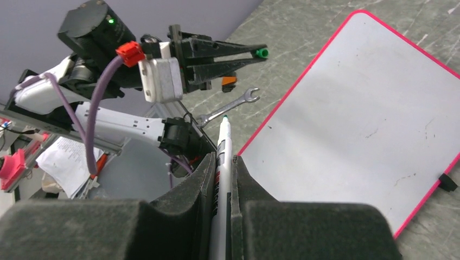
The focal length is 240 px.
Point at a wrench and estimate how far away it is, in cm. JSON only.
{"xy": [246, 98], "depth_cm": 69.1}
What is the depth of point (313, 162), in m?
0.413
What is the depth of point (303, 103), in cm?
42.0
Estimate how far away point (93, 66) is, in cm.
31.3
